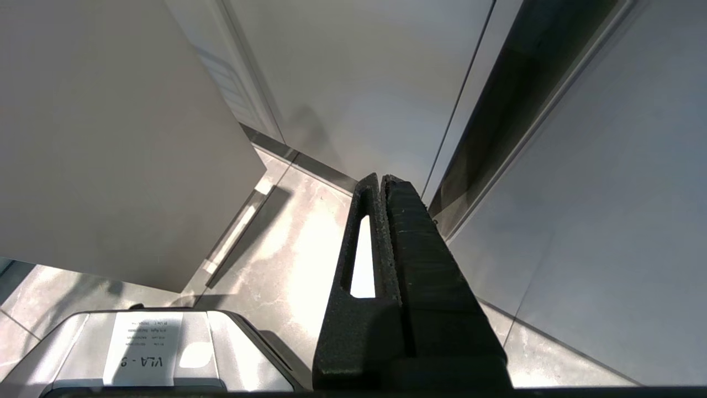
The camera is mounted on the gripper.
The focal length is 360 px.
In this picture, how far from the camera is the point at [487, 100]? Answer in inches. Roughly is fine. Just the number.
15
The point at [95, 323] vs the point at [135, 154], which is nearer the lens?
point at [135, 154]
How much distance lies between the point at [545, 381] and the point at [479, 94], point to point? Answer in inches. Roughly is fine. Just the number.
25
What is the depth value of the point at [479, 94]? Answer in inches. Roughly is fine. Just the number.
14
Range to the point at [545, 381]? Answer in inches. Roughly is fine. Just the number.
28
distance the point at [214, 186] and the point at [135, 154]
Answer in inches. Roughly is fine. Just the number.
8
